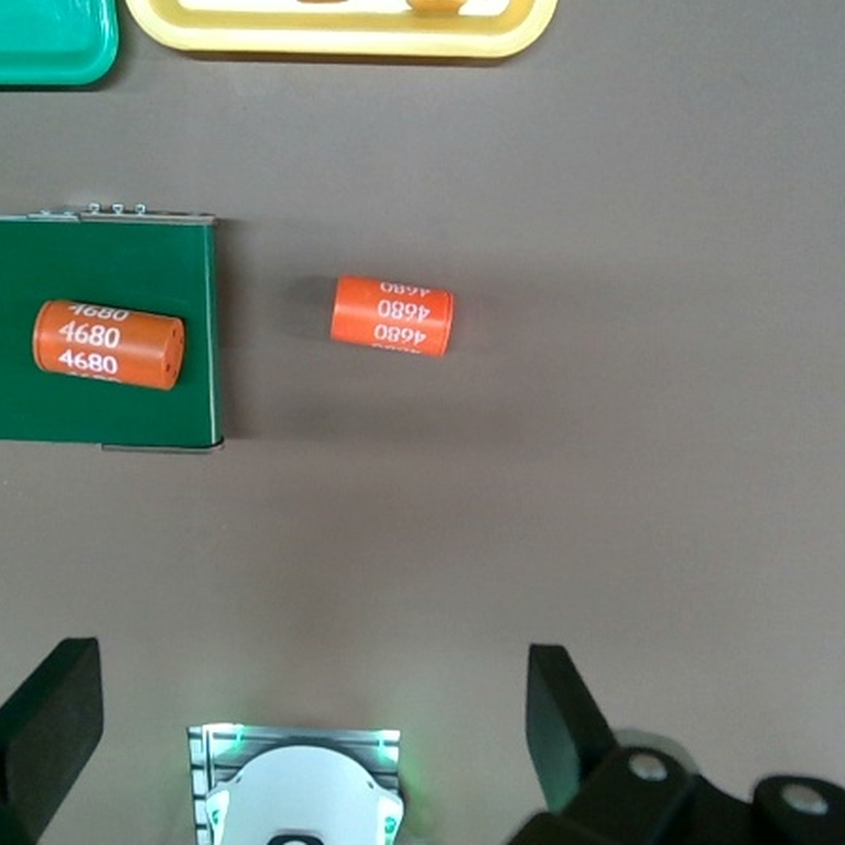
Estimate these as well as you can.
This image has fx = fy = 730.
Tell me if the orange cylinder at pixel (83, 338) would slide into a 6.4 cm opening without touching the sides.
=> Yes
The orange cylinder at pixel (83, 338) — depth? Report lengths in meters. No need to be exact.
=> Approx. 0.45 m
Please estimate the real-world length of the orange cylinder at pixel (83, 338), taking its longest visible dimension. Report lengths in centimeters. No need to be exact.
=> Approx. 9 cm
